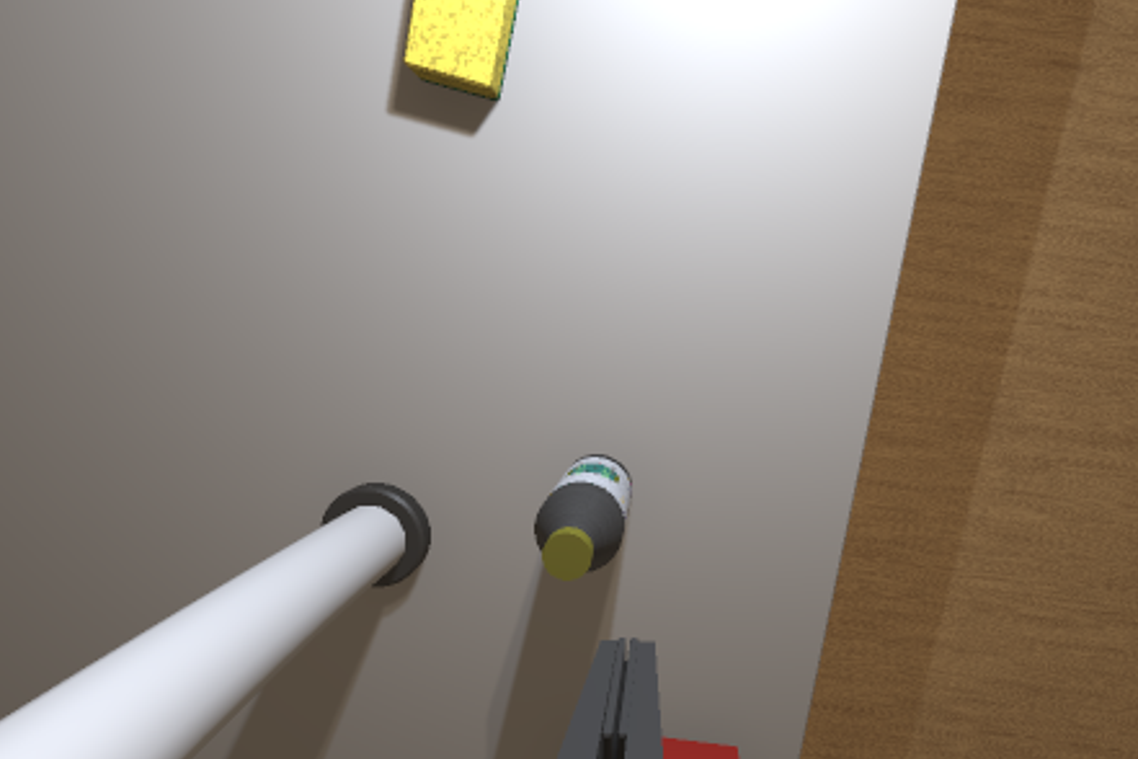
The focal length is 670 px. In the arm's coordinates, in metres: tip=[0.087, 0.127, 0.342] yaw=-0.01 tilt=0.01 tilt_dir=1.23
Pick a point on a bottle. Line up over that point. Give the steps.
Bottle: pixel (584, 517)
Where the gripper would land: (657, 425)
Offset right in the picture ≈ -0.045 m
Offset up in the picture ≈ -0.038 m
Picture right, in the arm's axes = (cos(yaw), sin(yaw)) = (cos(-0.01), sin(-0.01)) = (1.000, -0.010)
Picture up, in the arm's axes = (-sin(yaw), cos(yaw)) = (0.010, 1.000)
Move = offset right × picture right + offset up × picture up = -0.045 × (1.000, -0.010) + (-0.038) × (0.010, 1.000) = (-0.045, -0.038) m
Goal = tip + move = (0.087, 0.127) + (-0.045, -0.038) = (0.042, 0.089) m
Distance to move = √((-0.045)² + (-0.038)²) = 0.059 m
Lined up already (within 0.02 m)? 0.059 ≥ 0.02, so no
